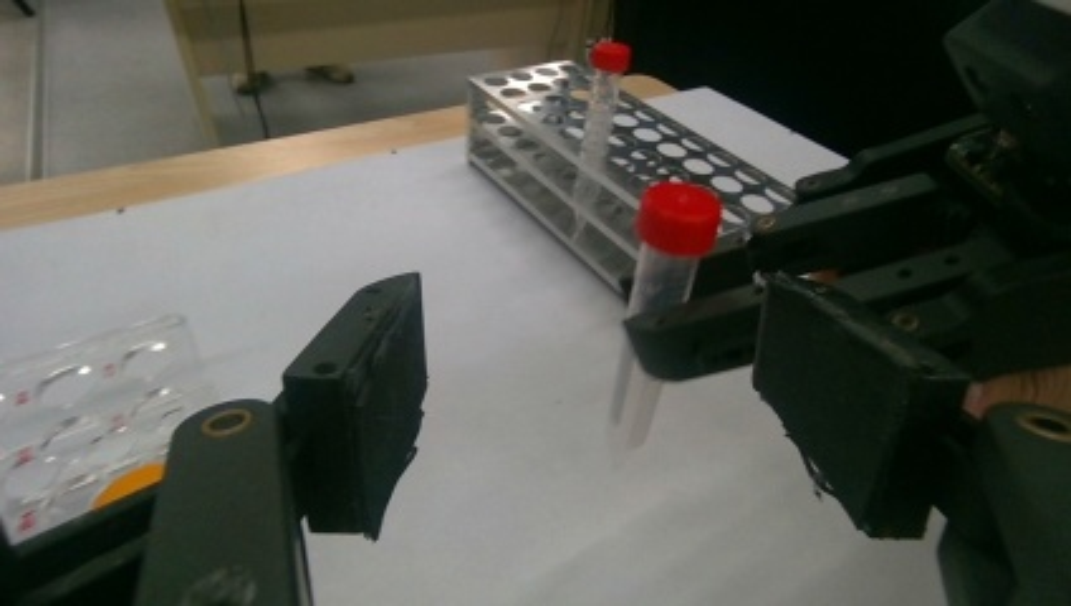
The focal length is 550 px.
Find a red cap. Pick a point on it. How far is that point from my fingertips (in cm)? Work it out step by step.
Where the fingertips would meet: at (584, 313), depth ~ 11.2 cm
Red cap: at (678, 220), depth ~ 13.6 cm
Forward = object depth - fingertip depth = 13.6 - 11.2 = 2.4 cm
Right of the fingertips ~ 2.5 cm
Down from the fingertips ~ -2.2 cm
Total distance = sqrt(forward**2 + right**2 + down**2) = sqrt(2.4**2 + 2.5**2 + (-2.2)**2) = 4.1 cm
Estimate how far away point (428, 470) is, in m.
0.25
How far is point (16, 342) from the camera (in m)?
0.28
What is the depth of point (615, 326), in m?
0.34
